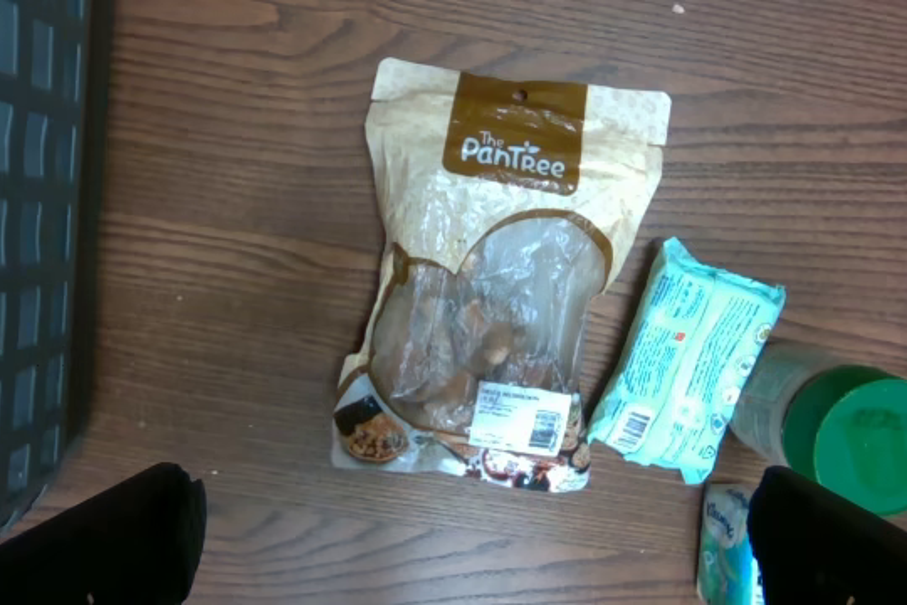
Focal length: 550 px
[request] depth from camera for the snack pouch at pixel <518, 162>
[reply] Around 27.8cm.
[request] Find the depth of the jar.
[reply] Its depth is about 24.2cm.
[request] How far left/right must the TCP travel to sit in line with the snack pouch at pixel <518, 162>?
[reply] 3.0cm to the right, roughly.
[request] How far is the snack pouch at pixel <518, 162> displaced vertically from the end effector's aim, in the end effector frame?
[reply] 1.5cm up.
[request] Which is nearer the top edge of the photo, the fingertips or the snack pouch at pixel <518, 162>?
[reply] The snack pouch at pixel <518, 162> is nearer the top of the photo than the fingertips.
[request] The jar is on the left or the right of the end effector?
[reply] I'd say right.
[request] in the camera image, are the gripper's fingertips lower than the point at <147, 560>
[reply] No.
